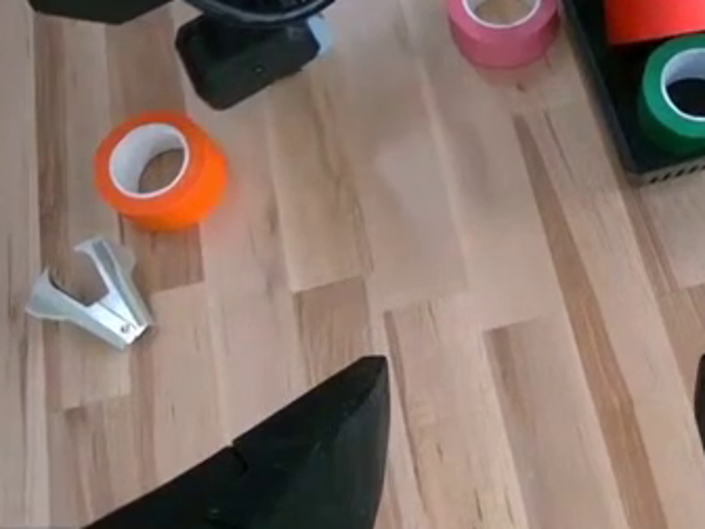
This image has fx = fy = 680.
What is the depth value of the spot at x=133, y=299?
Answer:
About 0.372 metres.
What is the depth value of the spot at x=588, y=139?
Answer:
About 0.350 metres.
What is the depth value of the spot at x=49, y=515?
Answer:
About 0.358 metres.
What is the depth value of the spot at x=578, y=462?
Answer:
About 0.302 metres.
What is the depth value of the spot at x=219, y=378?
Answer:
About 0.359 metres.
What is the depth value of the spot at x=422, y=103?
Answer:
About 0.381 metres.
